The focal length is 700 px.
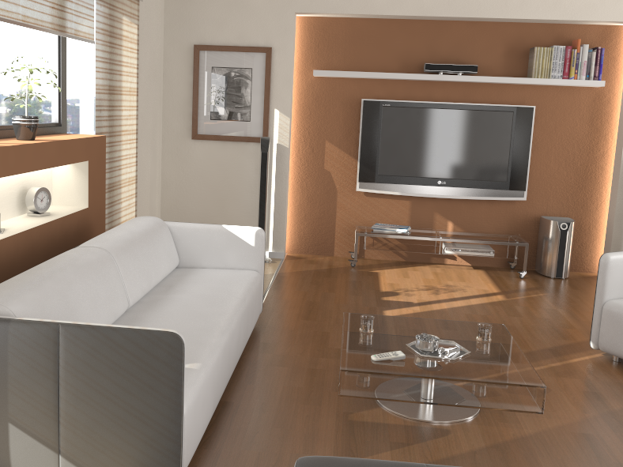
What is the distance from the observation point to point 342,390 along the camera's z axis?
3.25 m

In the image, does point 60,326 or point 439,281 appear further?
point 439,281

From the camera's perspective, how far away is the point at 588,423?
3.50 metres

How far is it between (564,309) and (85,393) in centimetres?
410

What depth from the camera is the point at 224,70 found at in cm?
650

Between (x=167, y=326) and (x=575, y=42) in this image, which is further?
(x=575, y=42)

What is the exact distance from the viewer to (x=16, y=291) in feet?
8.80

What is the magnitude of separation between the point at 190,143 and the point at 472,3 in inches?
113

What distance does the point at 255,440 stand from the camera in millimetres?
3105

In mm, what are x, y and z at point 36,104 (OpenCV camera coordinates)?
(-1812, -850, 4518)

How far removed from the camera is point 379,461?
7.59ft

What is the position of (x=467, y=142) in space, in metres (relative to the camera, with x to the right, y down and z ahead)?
(1.46, -0.85, 6.64)

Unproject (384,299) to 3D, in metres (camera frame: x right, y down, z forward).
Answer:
(0.57, 0.52, 5.51)

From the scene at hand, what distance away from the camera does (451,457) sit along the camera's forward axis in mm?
3069

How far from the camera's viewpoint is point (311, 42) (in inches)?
262

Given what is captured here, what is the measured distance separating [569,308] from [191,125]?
369cm

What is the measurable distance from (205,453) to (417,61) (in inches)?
185

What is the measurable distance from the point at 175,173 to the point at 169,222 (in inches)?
85.1

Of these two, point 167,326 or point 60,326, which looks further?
point 167,326

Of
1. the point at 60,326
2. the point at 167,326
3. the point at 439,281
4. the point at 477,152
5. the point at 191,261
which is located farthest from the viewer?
the point at 477,152

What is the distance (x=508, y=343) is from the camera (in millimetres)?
3691

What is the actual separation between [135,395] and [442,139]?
478 centimetres

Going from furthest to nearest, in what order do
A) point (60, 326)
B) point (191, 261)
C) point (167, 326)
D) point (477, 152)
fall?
1. point (477, 152)
2. point (191, 261)
3. point (167, 326)
4. point (60, 326)
